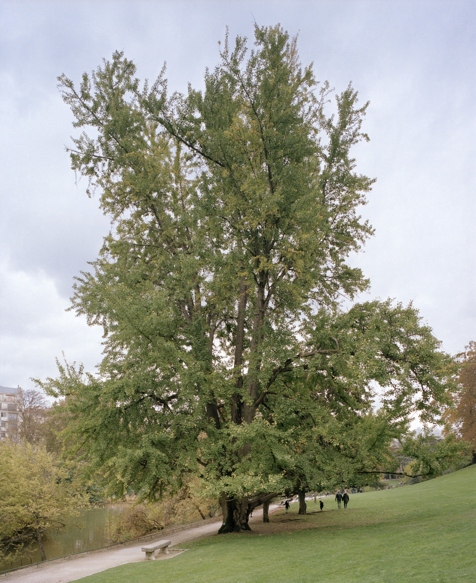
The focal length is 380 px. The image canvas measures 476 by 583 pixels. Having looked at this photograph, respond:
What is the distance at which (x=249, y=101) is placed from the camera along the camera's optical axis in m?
14.0

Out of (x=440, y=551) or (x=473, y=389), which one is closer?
(x=440, y=551)

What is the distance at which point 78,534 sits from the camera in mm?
27156

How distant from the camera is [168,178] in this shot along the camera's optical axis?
16125 millimetres

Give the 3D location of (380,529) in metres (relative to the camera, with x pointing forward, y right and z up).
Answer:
(11.73, 4.41, -7.38)

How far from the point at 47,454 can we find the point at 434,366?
21.0 m

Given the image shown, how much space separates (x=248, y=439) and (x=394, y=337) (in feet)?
18.8

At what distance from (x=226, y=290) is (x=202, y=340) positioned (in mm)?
2106

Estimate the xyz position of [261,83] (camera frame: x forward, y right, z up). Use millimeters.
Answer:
(13336, 841, 7328)

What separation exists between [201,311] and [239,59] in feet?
31.8

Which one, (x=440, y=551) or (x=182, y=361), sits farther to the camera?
(x=182, y=361)

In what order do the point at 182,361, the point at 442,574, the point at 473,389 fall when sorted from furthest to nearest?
the point at 473,389
the point at 182,361
the point at 442,574

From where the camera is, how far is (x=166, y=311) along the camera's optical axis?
40.7ft

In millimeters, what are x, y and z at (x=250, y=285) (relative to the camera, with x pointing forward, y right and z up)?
(14227, 486, 212)

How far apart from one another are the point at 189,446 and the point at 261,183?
30.0 ft

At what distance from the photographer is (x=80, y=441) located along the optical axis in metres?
13.1

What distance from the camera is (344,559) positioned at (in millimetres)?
8422

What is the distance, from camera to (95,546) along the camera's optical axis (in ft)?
71.7

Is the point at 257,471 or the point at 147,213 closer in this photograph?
the point at 257,471

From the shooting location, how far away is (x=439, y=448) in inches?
450

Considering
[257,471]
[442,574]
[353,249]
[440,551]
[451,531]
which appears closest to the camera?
[442,574]

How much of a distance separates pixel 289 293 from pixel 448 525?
893 cm

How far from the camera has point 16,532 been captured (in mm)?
20109
